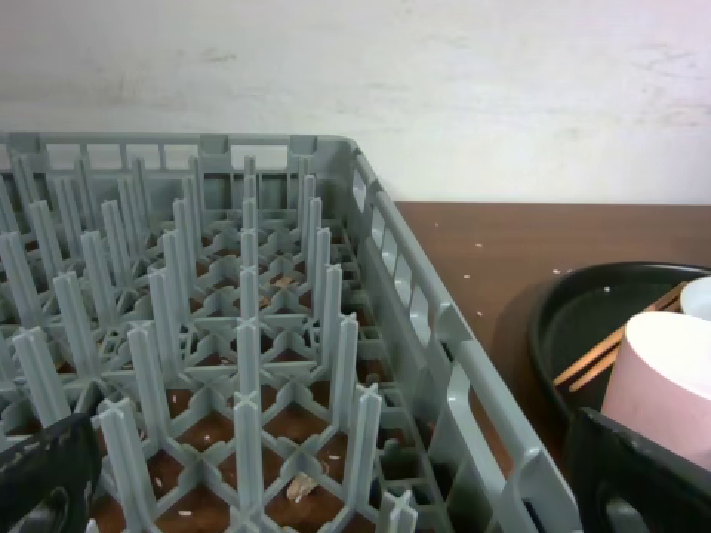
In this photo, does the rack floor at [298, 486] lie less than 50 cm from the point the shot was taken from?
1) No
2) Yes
2
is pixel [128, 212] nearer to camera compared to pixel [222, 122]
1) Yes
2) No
1
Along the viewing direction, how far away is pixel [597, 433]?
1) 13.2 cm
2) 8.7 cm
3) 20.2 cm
2
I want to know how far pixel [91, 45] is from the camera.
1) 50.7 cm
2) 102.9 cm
1
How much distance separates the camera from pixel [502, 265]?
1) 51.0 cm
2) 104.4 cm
1
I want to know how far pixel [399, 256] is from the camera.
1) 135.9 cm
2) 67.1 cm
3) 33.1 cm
3
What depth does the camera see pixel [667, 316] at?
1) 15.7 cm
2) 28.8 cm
2
